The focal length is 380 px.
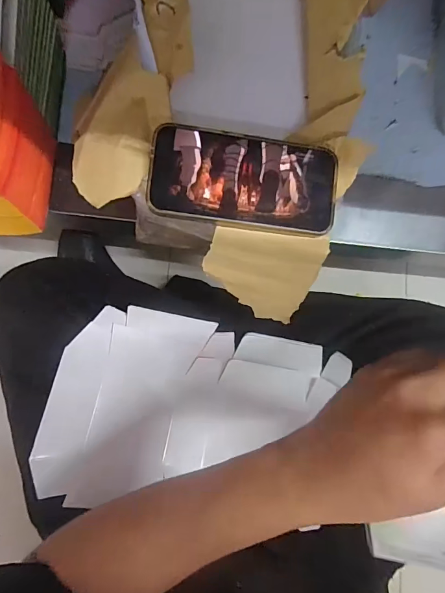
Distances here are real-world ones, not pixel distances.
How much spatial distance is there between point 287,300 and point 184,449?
205 mm

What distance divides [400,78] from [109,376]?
0.52 meters

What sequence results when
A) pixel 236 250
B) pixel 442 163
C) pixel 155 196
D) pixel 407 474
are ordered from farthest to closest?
pixel 442 163, pixel 236 250, pixel 155 196, pixel 407 474

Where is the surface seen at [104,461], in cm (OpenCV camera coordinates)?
(-11.9, 16.7, 38.0)

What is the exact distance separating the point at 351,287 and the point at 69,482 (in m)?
0.54

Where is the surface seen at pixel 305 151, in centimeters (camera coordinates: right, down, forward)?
(7.2, -12.5, 33.6)

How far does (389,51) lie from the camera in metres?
0.52

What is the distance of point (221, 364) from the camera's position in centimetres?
46.2

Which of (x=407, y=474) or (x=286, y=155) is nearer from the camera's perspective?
(x=407, y=474)

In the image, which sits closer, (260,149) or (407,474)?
(407,474)

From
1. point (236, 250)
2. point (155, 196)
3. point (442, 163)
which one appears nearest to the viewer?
point (155, 196)

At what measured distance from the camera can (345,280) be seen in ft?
2.29

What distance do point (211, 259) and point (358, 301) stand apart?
0.727 feet

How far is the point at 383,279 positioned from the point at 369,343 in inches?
10.41

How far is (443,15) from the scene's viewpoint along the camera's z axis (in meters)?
0.51

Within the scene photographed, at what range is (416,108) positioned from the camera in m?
0.51

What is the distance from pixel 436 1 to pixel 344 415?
0.59m

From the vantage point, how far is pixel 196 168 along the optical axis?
0.32 meters

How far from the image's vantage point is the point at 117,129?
337mm

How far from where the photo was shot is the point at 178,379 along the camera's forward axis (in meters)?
0.43

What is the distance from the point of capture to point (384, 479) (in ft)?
0.64

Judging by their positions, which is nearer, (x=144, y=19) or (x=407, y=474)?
(x=407, y=474)

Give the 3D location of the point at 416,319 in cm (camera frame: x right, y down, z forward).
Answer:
(22.6, 2.7, 44.7)
